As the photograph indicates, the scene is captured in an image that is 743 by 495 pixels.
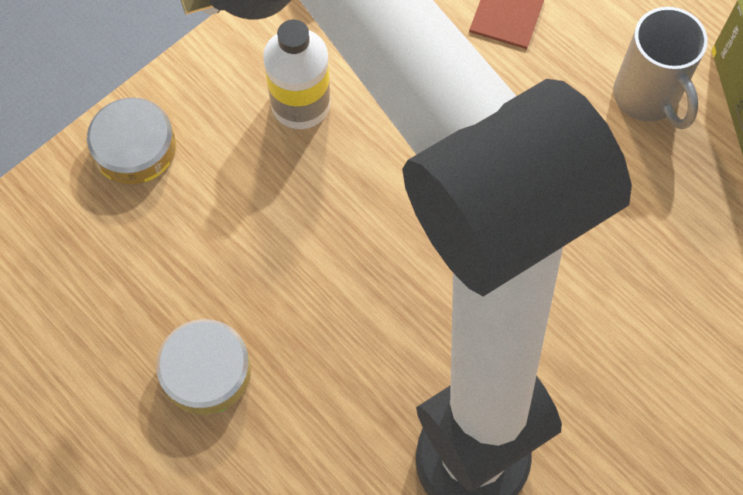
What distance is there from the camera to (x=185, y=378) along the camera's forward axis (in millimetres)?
1043

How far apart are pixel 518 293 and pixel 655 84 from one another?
1.856 feet

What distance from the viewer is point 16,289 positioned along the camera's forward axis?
111.3 centimetres

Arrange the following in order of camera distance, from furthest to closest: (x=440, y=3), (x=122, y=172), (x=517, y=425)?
(x=440, y=3) → (x=122, y=172) → (x=517, y=425)

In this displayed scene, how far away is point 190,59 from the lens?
3.975ft

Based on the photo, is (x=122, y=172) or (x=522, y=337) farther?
(x=122, y=172)

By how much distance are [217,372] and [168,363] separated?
0.047 m

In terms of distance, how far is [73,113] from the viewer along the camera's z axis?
205.4cm

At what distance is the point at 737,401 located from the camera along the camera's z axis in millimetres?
1073

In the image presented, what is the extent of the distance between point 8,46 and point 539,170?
1767 mm

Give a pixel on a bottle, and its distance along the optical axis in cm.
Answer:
[297, 76], 109.1 cm

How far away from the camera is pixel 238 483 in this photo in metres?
1.042

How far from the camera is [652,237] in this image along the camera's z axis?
1136mm

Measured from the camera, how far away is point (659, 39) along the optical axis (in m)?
1.161

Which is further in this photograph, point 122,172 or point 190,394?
point 122,172

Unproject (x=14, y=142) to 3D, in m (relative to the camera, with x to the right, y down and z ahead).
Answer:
(-0.635, -0.186, 2.031)

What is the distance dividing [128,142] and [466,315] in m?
0.566

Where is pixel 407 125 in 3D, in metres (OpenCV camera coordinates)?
(0.019, -0.064, 0.601)
